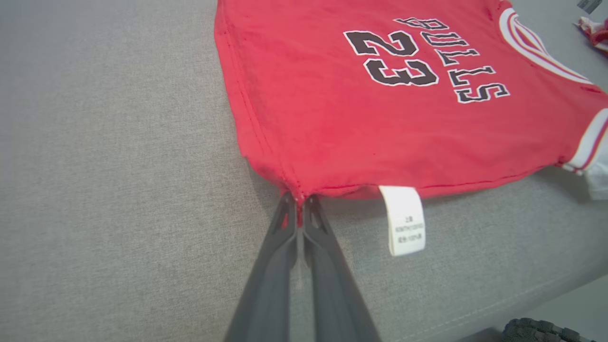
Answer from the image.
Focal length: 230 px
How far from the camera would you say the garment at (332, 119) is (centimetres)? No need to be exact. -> 20 cm
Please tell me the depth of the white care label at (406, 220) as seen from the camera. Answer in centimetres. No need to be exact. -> 11 cm
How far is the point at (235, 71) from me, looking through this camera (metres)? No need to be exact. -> 0.22 m
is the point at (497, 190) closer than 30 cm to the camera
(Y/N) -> Y
